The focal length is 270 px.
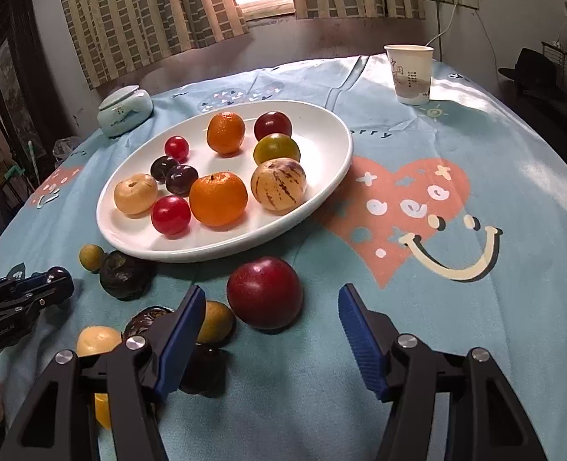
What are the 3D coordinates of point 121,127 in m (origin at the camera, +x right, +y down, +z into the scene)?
(-0.348, -0.221, 0.468)

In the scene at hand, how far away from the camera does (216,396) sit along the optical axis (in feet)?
0.402

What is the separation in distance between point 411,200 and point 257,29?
3.387 feet

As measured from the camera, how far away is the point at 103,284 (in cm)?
17.1

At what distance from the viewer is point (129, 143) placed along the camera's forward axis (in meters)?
0.412

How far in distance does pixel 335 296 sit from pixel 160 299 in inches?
4.80

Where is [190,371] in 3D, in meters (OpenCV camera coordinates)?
(-0.046, 0.071, 0.114)

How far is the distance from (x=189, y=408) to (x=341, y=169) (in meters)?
0.183

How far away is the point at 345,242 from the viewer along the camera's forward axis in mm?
181

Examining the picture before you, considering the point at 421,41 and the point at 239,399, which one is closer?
the point at 239,399

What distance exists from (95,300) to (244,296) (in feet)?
0.498

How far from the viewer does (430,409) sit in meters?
0.045

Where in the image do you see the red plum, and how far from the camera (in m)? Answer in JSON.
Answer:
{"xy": [264, 298], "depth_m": 0.130}

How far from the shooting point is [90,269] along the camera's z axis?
200 mm

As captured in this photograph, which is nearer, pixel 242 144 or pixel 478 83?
pixel 242 144

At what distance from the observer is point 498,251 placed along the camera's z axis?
0.140m

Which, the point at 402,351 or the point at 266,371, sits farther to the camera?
the point at 266,371

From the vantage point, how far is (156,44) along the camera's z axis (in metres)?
0.791
